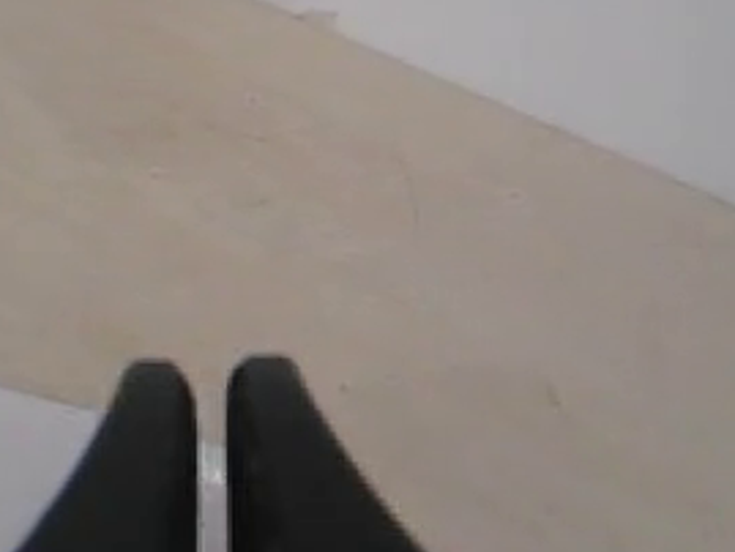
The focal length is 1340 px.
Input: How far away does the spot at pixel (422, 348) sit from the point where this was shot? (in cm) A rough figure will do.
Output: Approximately 51 centimeters
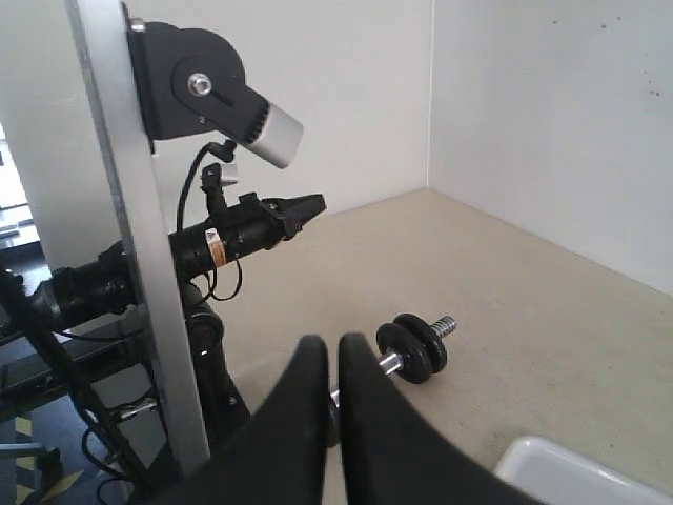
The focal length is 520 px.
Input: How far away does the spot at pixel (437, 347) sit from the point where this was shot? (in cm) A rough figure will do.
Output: Approximately 66 centimeters
